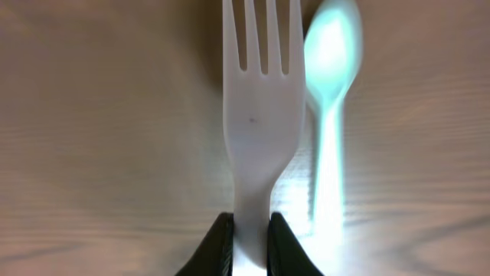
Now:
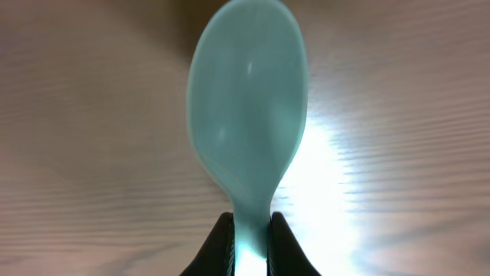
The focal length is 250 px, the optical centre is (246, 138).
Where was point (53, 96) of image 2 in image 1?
[167, 90]
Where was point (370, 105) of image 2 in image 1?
[411, 110]
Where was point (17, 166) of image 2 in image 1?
[113, 150]
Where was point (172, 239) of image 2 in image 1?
hidden
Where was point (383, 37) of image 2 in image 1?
[421, 60]
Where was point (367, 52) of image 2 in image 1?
[409, 70]
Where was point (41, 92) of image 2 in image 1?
[158, 86]
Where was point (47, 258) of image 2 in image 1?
[106, 247]
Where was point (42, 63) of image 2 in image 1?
[167, 64]
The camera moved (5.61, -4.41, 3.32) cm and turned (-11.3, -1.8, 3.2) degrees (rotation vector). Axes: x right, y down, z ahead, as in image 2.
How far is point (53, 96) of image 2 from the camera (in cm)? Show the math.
In image 1: (167, 90)
Lens distortion: small
Without the rotation = (167, 90) rotated by (11.3, 1.8, -3.2) degrees = (167, 42)
Parallax in x = 167 - 53 = 114 px
Pixels from centre = 167 - 246 = -79 px
Depth = (focal length * move right - pixels from centre * move ahead) / parallax = (250 * 5.61 - (-79) * 3.32) / 114 = (1402.5 - (-262.28)) / 114 = 1664.78 / 114 = 14.6 cm
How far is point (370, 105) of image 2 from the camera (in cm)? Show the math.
In image 1: (411, 110)
Lens distortion: small
Without the rotation = (411, 110) rotated by (11.3, 1.8, -3.2) degrees = (427, 47)
Parallax in y = 47 - 105 = -58 px
Pixels from centre = 47 - 138 = -91 px
Depth = (focal length * move down - pixels from centre * move ahead) / parallax = (250 * (-4.41) - (-91) * 3.32) / (-58) = (-1102.5 - (-302.12)) / (-58) = -800.38 / (-58) = 13.8 cm
